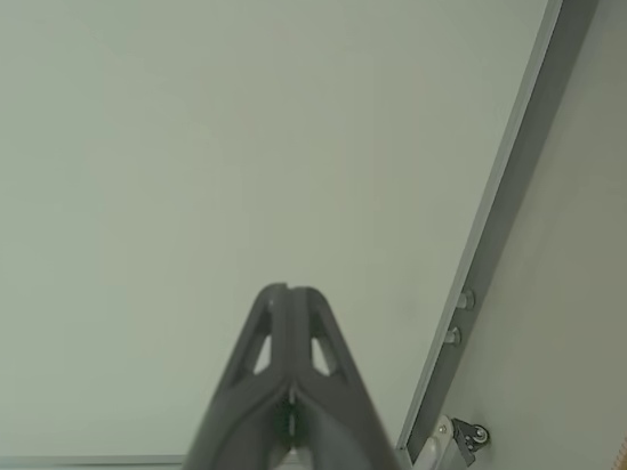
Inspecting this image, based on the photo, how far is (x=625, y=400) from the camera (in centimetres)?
68.0

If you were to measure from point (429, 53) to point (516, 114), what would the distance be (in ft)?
0.535

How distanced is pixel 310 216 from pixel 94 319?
0.390m

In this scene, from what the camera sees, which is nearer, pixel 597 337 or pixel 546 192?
pixel 597 337

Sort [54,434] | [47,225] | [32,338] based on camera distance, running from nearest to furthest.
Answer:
[47,225] → [32,338] → [54,434]

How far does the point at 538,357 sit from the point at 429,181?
30.4 cm

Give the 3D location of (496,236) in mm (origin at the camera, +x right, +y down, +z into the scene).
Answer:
(308, 4, 975)

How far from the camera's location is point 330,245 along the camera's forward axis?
34.61 inches

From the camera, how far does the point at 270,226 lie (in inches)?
33.27

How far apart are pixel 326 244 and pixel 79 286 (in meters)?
0.390

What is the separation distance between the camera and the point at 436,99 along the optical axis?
78.4 cm

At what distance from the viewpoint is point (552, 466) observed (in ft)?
2.630

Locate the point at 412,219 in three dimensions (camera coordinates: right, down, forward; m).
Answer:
(0.151, -0.023, 0.877)

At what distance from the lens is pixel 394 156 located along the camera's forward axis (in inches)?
32.21

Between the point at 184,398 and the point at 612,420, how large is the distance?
67.8 centimetres

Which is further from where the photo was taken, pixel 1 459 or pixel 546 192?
pixel 1 459

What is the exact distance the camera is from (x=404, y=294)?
95.3 cm

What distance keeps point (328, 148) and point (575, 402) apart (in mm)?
475

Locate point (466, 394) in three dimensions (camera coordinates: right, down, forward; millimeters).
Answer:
(282, 296, 1052)

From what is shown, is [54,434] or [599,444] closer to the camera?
[599,444]

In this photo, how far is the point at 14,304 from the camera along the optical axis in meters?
0.844

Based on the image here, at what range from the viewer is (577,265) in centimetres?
77.5

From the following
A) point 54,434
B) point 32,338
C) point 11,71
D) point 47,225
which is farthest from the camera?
point 54,434
